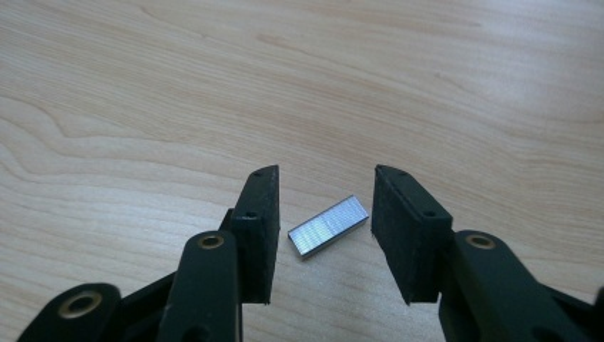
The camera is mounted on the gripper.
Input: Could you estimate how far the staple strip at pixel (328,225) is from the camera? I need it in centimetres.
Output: 13.4
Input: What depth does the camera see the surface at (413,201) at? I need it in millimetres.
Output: 78
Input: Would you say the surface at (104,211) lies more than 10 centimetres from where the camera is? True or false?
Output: True
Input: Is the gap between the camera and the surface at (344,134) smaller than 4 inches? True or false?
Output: False
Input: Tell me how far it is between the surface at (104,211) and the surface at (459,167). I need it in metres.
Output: 0.177
